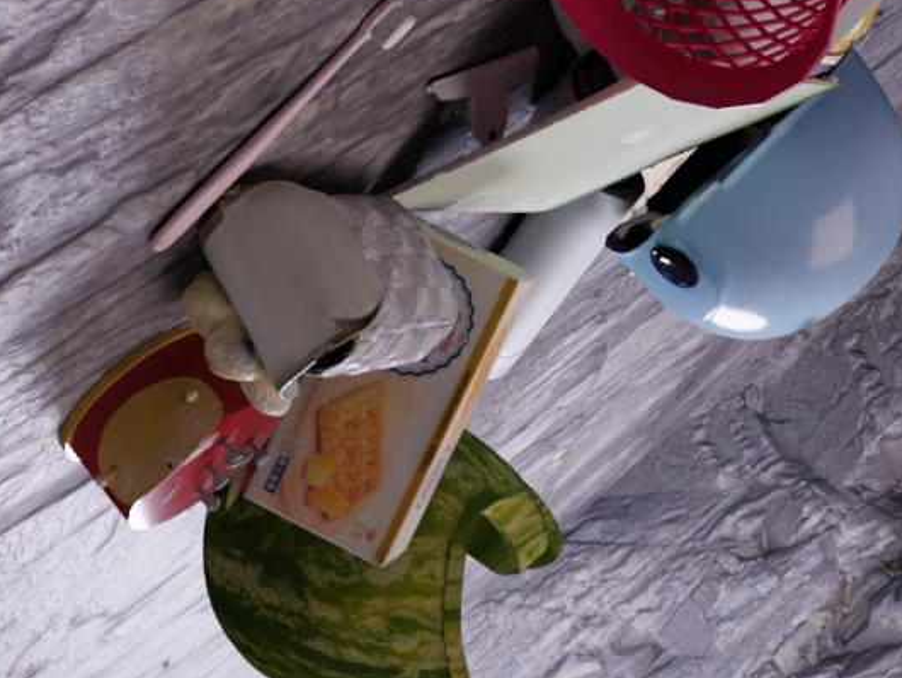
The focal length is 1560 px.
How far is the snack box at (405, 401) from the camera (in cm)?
101.7
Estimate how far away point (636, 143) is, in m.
0.98
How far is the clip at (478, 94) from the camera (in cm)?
96.9
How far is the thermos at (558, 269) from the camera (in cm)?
127.3
